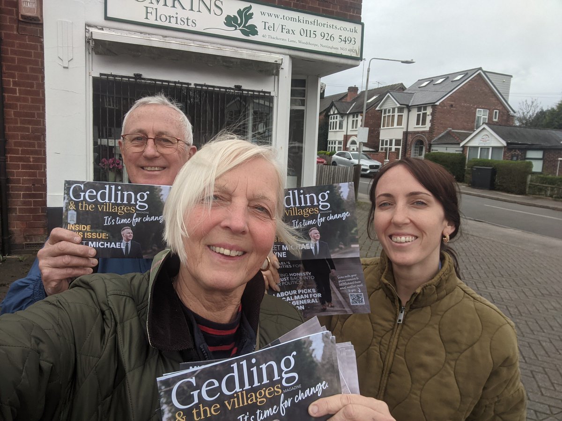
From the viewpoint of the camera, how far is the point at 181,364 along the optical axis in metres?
0.95

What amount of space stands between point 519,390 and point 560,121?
59354 mm

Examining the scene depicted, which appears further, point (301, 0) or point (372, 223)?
point (301, 0)

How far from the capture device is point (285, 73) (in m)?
6.67

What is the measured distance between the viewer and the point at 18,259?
5500 millimetres

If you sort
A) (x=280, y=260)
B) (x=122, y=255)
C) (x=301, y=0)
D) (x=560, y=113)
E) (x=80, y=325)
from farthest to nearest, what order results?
(x=560, y=113)
(x=301, y=0)
(x=280, y=260)
(x=122, y=255)
(x=80, y=325)

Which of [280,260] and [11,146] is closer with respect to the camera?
[280,260]

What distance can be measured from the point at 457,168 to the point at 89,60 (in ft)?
94.5

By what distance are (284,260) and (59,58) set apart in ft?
17.0

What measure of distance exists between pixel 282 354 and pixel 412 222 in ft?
3.48

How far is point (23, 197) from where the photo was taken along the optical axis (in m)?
5.52

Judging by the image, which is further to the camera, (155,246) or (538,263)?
(538,263)

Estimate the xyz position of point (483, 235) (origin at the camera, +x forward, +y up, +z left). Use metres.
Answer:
(11.41, -0.77, -6.32)

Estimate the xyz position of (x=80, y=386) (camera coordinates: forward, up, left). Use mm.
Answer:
(969, -467, 532)

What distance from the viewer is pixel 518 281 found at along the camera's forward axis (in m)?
7.12

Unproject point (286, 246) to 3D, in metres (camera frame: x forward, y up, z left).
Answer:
(1.89, -0.19, -0.03)

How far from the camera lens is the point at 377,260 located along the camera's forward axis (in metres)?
2.19

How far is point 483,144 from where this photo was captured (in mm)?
31250

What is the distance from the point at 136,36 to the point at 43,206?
9.67 feet

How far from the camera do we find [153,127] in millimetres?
2031

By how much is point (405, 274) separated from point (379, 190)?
0.45 meters

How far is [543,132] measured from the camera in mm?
31781

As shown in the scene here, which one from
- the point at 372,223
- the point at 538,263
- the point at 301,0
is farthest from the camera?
the point at 538,263
